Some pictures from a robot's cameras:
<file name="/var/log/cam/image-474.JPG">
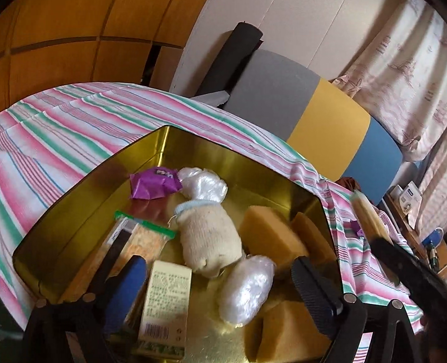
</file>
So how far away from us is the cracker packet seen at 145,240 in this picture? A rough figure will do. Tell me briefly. 0.15 meters, roughly.
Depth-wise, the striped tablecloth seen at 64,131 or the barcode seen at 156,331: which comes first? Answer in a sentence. The barcode is nearer the lens.
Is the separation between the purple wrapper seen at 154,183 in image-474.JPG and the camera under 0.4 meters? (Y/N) Y.
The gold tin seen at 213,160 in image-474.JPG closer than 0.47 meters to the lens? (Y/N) Y.
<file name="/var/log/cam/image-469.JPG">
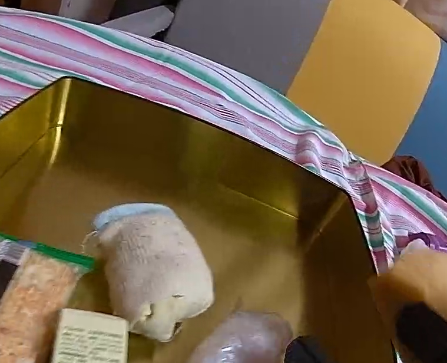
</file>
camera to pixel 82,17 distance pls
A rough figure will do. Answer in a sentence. The depth is 1.24 meters.
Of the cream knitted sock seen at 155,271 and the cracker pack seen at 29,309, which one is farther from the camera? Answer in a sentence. The cream knitted sock is deeper.
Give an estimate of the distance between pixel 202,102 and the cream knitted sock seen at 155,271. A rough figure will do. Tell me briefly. About 0.33 meters, straight-line.
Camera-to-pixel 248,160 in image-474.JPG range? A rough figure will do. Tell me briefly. 0.29 meters or so.
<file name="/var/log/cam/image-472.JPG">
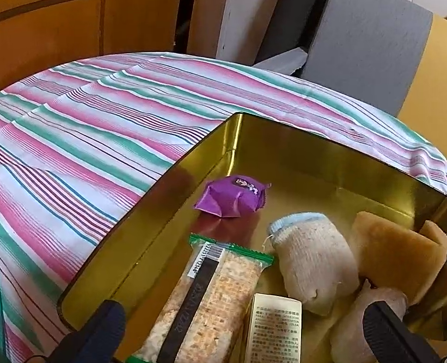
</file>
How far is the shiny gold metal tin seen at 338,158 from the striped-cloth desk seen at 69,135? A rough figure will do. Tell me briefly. Around 0.33 meters.
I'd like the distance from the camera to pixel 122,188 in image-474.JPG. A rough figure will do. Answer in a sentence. The depth is 0.21 meters.
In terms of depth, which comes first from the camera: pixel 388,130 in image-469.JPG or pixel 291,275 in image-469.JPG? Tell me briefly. Pixel 291,275 in image-469.JPG, it seems.
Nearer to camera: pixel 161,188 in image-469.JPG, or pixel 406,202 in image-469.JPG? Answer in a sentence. Pixel 161,188 in image-469.JPG is the nearer one.
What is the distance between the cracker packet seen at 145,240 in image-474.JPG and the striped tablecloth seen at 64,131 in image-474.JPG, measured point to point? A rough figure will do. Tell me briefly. 0.27 meters
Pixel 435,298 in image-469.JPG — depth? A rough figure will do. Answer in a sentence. Pixel 435,298 in image-469.JPG sits about 0.13 meters away.
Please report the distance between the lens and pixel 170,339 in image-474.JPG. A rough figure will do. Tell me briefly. Depth: 0.08 meters.
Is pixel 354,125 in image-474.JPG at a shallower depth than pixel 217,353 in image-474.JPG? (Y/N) N.
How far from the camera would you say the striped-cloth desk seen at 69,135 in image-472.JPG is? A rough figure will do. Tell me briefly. Approximately 0.32 meters.
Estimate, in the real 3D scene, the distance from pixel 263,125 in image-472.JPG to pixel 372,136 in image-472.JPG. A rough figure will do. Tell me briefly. ~0.24 meters
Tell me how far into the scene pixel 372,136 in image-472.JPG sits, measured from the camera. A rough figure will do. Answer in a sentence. That's 0.43 meters.
